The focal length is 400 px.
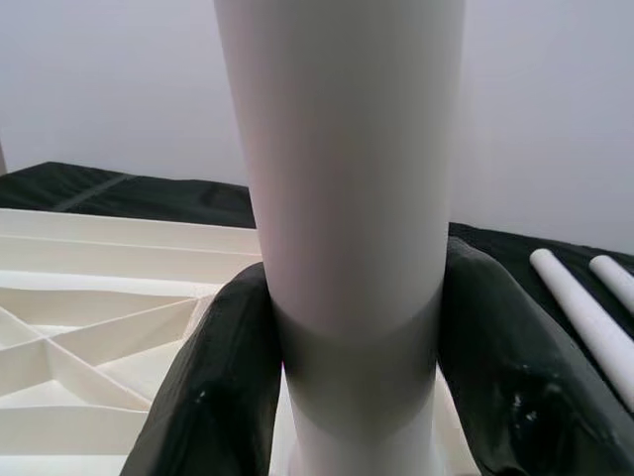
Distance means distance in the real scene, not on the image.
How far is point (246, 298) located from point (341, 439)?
3.6 centimetres

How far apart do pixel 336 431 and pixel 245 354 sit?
0.031 metres

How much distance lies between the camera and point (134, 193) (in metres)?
0.517

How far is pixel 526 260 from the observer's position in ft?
1.591

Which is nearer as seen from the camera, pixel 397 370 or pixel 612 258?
pixel 397 370

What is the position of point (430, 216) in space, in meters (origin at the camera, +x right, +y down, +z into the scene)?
(0.018, -0.003, 0.063)

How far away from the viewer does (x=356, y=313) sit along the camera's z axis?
6.6 centimetres

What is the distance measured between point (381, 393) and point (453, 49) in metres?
0.059

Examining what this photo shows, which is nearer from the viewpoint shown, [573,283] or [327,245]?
[327,245]

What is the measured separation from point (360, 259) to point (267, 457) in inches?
1.49

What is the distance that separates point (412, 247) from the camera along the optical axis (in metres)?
0.063

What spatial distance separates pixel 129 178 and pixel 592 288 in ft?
1.961

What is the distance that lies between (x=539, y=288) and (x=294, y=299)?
1.640 feet

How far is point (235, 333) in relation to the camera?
65mm

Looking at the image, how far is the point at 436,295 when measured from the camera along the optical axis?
71 millimetres

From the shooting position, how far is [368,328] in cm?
6.8

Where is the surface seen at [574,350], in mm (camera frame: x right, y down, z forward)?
(39, 18, 60)

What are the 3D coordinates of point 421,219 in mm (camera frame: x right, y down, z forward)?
(16, -2, 62)

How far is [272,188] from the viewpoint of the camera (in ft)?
0.204

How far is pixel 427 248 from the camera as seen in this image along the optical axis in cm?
6.4

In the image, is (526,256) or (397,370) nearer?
(397,370)
